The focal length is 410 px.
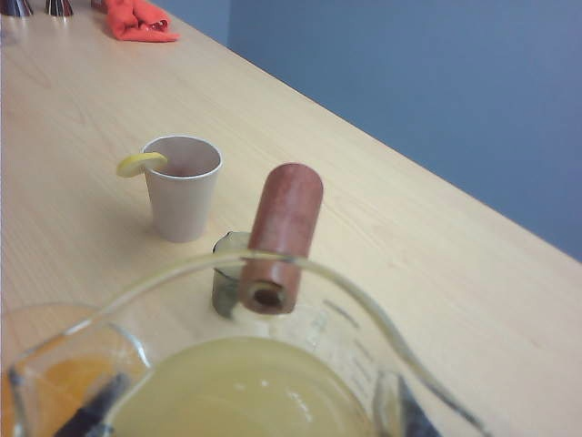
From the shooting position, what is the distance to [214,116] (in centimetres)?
66.2

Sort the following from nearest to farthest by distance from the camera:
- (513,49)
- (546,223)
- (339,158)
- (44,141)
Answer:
(44,141) < (339,158) < (513,49) < (546,223)

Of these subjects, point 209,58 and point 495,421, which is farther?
point 209,58

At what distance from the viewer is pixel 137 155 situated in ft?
1.192

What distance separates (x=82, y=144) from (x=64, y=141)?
2.2 cm

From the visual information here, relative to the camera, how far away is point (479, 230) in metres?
0.574

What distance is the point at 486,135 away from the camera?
5.122ft

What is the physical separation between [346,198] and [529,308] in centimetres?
25.5

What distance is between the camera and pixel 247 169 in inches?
22.46

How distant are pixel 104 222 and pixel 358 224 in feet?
0.978

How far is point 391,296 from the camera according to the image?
0.449 meters

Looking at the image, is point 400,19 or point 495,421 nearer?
point 495,421

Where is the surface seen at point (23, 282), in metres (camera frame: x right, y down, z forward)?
(-0.243, 0.058, 0.369)

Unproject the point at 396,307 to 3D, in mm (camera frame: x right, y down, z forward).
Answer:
(105, 95, 437)

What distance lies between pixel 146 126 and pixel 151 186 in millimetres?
244

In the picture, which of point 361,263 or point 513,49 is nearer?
point 361,263

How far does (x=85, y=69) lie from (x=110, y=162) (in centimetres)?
27.4

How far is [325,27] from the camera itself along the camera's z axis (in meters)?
1.840

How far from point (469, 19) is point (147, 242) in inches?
57.17

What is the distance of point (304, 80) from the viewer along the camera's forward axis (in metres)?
2.044

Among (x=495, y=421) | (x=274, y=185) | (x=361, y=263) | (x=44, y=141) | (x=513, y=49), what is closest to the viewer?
(x=274, y=185)

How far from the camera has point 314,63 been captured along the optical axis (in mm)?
1957

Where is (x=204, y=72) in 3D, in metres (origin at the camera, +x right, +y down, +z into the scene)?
(-0.172, -0.271, 0.776)
